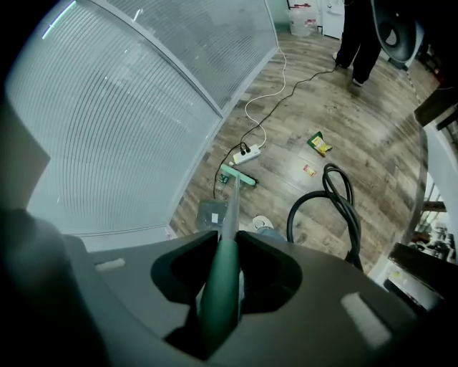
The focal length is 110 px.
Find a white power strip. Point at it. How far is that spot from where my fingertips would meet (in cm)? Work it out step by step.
Where the fingertips would meet: at (222, 230), depth ≈ 10.7 cm
White power strip: at (255, 152), depth ≈ 72.8 cm
Forward = object depth − fingertip depth = 72.8 − 10.7 = 62.1 cm
Right of the fingertips ≈ 18.4 cm
Down from the fingertips ≈ -24.3 cm
Distance = √(forward² + right² + down²) = √(62.1² + 18.4² + (-24.3)²) = 69.2 cm
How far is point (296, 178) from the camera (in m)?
0.62
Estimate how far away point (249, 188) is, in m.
0.74
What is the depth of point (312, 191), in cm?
56.3
